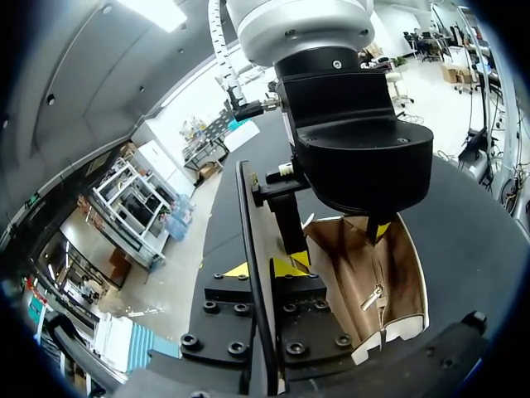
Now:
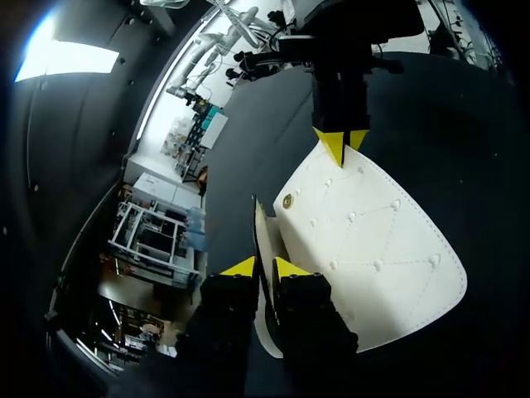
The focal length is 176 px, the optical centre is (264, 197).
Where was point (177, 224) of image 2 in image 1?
[163, 203]
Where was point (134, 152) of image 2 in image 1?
[152, 117]
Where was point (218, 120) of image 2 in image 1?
[249, 128]
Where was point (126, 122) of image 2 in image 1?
[159, 85]
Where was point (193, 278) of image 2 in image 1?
[157, 260]
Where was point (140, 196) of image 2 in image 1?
[140, 160]
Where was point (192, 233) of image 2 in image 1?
[174, 218]
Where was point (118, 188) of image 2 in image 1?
[123, 143]
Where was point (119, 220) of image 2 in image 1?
[112, 173]
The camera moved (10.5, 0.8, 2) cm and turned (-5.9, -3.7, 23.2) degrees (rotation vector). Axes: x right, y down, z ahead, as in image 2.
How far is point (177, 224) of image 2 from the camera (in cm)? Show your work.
In image 1: (163, 203)
Lens distortion: too large to triangulate
Estimated depth ~ 388.3 cm
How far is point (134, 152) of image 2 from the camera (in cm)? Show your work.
In image 1: (152, 117)
Lens distortion: too large to triangulate
Estimated depth ~ 456.0 cm
